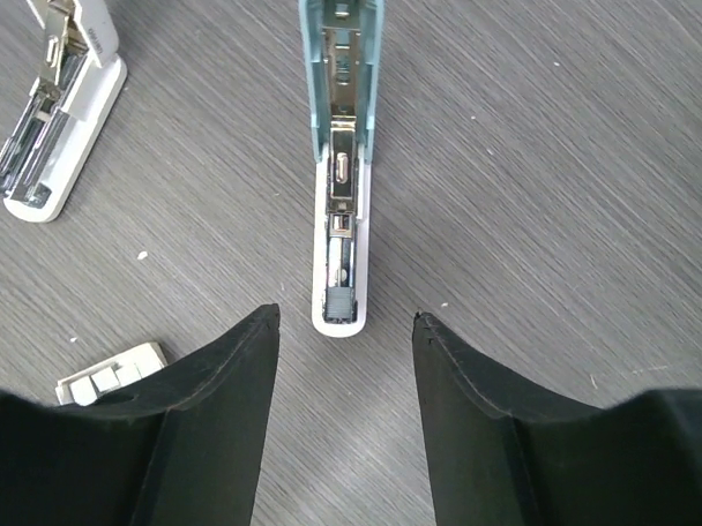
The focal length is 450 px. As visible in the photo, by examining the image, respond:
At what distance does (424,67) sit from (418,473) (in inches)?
9.10

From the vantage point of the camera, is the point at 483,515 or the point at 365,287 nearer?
the point at 483,515

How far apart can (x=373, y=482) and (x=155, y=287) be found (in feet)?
0.543

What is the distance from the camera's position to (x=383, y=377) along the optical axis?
255mm

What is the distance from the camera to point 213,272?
25.6 cm

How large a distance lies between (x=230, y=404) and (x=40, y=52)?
0.272 metres

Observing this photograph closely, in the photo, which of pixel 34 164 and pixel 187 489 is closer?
pixel 187 489

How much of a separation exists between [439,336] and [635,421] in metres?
0.076

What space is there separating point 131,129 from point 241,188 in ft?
0.238

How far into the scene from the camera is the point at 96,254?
256 mm

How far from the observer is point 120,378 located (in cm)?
24.9

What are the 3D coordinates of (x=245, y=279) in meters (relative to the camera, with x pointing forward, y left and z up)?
(0.256, 0.060, -0.010)

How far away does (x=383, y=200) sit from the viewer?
0.843ft

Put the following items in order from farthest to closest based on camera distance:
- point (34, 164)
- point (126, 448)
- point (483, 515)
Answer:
point (34, 164), point (483, 515), point (126, 448)

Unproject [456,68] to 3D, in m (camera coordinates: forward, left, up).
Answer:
(0.258, -0.061, 0.112)

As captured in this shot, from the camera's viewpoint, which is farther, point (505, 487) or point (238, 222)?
point (238, 222)

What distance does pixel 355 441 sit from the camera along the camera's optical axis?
25.4 cm

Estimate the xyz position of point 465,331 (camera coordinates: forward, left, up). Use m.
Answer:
(0.255, -0.065, -0.039)

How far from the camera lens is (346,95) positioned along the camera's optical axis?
19.0 cm

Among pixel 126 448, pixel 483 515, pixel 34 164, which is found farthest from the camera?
pixel 34 164

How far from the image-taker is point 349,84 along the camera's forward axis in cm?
18.4

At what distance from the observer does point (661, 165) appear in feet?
0.843

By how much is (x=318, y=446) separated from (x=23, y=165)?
0.217m
